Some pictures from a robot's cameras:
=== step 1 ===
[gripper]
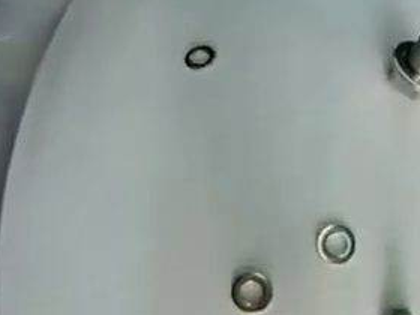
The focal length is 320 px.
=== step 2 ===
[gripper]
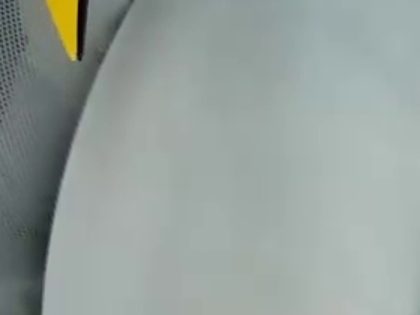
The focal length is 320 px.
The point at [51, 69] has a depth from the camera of 218 millimeters.
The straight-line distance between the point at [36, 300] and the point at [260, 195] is 218 millimeters.
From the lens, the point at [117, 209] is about 186 millimeters away.
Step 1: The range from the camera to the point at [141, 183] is 167 millimeters.
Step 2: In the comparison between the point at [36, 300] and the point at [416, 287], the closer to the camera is the point at [416, 287].
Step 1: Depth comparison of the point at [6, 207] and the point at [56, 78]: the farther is the point at [56, 78].
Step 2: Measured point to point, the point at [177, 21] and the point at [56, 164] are 143 millimeters apart.
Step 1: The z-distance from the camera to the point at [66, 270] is 158 millimeters.
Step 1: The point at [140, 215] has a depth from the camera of 161 millimeters.
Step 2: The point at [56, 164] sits 232 millimeters from the camera.
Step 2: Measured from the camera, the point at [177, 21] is 237 millimeters away.
